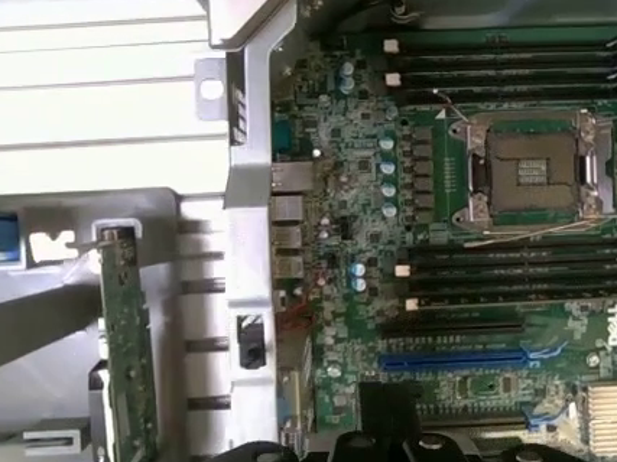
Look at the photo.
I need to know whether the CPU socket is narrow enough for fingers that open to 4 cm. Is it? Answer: No
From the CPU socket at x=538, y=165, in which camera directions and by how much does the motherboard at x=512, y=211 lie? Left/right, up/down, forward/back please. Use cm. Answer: 1.7 cm left / 2.9 cm down / 0.1 cm back
